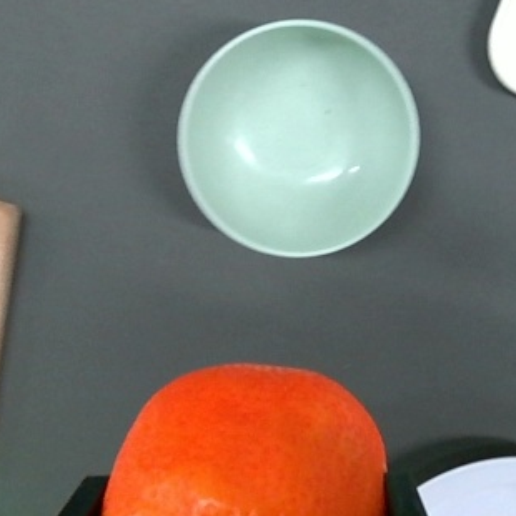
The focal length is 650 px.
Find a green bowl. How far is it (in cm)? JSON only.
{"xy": [297, 129], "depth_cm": 41.0}
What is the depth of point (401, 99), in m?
0.36
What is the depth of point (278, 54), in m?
0.38
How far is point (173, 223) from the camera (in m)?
0.44
